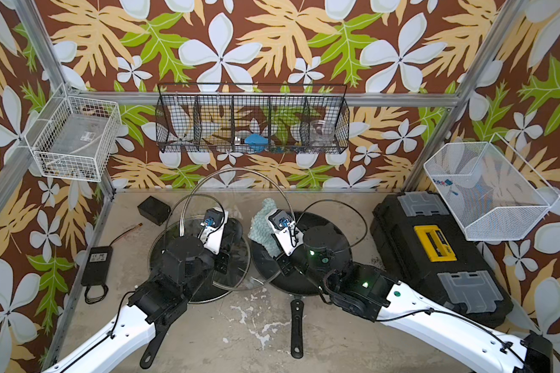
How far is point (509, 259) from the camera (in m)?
0.781
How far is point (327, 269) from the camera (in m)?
0.530
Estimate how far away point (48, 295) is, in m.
0.888
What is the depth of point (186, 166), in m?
1.186
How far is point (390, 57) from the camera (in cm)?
87.2
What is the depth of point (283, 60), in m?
0.876
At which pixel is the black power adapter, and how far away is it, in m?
(97, 267), 1.001 m
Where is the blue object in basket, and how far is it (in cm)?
(257, 142), 95.2 cm
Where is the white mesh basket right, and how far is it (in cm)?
(493, 194), 83.2 cm
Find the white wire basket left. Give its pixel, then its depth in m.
(74, 137), 0.871 m
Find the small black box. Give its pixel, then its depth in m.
(157, 213), 1.100 m
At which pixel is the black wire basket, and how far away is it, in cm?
(257, 119), 102.0 cm
